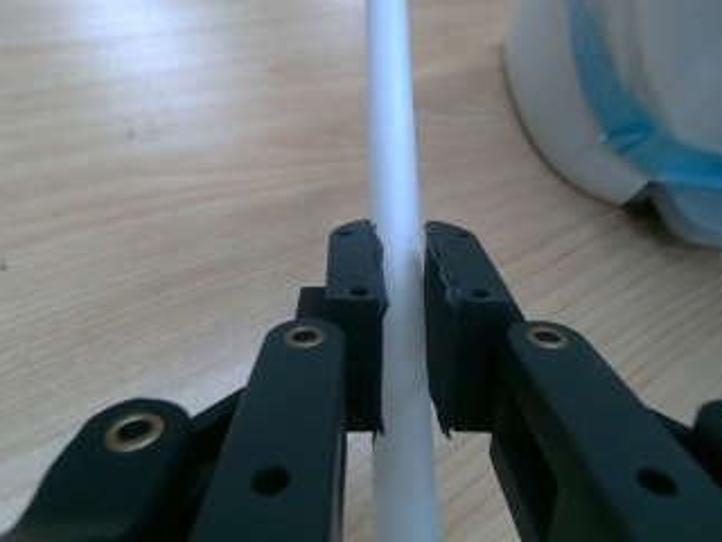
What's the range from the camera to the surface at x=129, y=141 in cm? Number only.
21.9
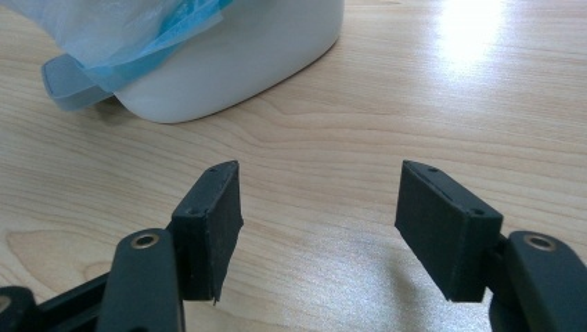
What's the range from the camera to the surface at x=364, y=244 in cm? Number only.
12.3
